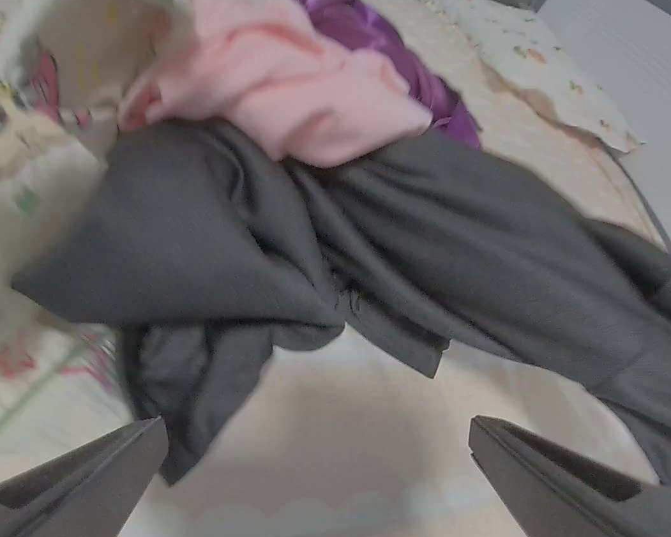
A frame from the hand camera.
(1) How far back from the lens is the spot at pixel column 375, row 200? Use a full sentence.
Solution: The spot at pixel column 375, row 200 appears at a camera distance of 13.0 centimeters.
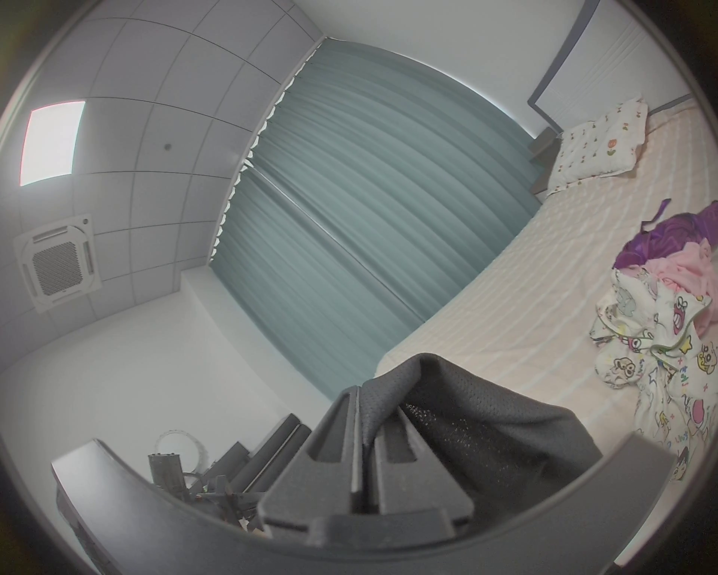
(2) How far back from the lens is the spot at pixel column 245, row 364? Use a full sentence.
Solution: The spot at pixel column 245, row 364 appears at a camera distance of 196.9 centimeters.
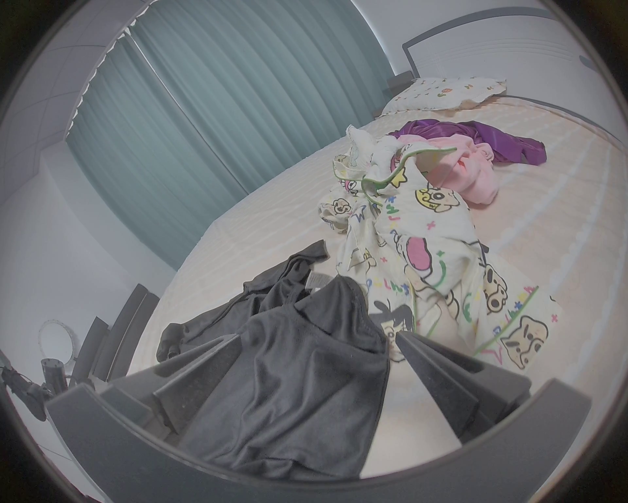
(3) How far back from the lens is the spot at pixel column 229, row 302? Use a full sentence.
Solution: The spot at pixel column 229, row 302 appears at a camera distance of 28.6 centimeters.
